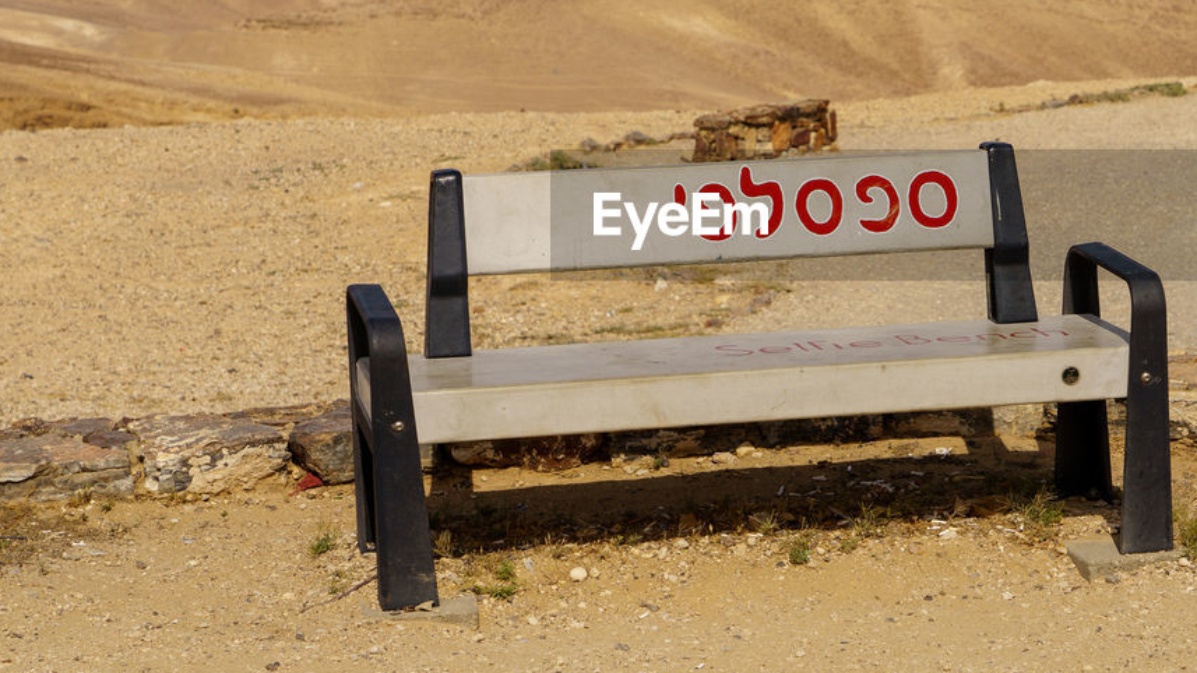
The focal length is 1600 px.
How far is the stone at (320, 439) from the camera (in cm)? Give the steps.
Opposite edges: (339, 405), (339, 483)
Physical size ~ 24.6 cm
Apparent size = 483 - 405 = 78 px
Distance from the camera = focal length * physical size / apparent size = 1600 * 24.6 / 78 = 504.6 cm
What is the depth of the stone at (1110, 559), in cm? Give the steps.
Opposite edges: (1075, 566), (1179, 550)
Physical size ~ 27.8 cm
Apparent size = sqrt((1179 - 1075)**2 + (566 - 550)**2) = 105 px
Distance from the camera = focal length * physical size / apparent size = 1600 * 27.8 / 105 = 423.6 cm
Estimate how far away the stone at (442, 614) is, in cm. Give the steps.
Opposite edges: (361, 611), (478, 617)
Physical size ~ 28.8 cm
Apparent size = sqrt((478 - 361)**2 + (617 - 611)**2) = 117 px
Distance from the camera = focal length * physical size / apparent size = 1600 * 28.8 / 117 = 393.8 cm
